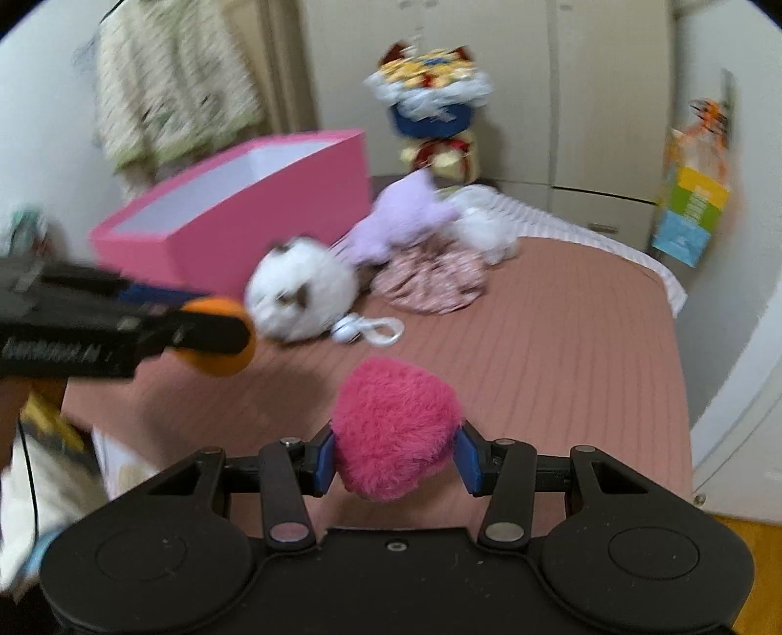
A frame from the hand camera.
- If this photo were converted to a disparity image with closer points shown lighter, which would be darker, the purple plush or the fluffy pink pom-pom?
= the purple plush
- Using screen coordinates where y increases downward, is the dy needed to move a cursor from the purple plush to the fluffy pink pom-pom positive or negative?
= positive
